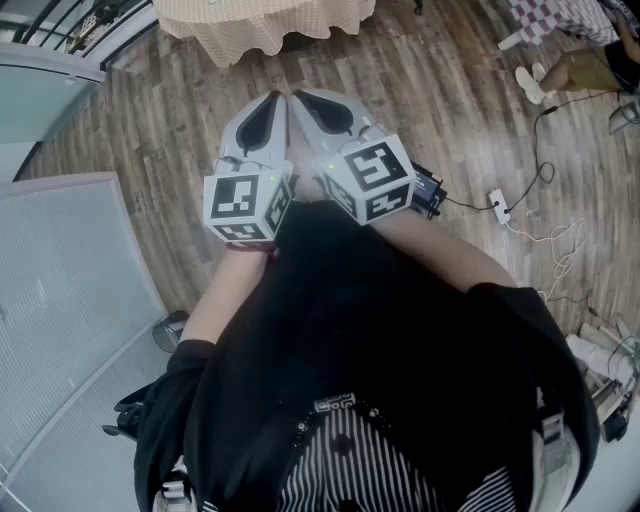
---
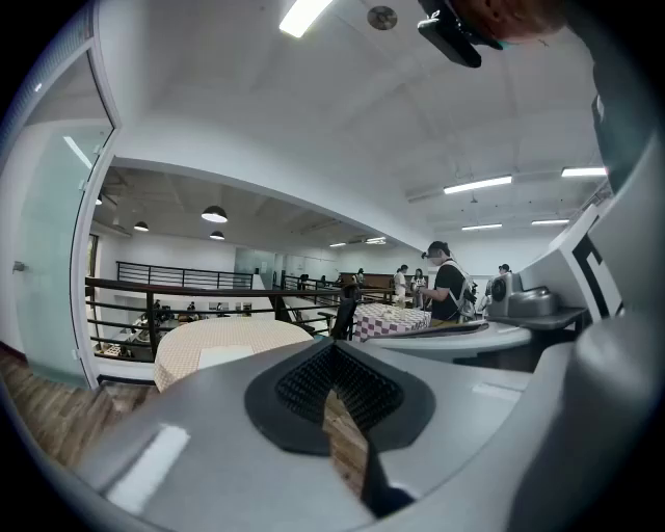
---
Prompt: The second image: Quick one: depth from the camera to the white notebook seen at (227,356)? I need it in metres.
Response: 0.67 m

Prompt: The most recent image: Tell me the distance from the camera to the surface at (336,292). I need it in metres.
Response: 2.40 m

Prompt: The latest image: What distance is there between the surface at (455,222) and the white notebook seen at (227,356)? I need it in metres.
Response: 7.09 m

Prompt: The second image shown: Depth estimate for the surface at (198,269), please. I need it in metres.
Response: 5.59 m

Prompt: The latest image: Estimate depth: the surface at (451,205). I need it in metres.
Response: 4.08 m

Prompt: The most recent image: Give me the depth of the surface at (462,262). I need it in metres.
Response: 4.90 m

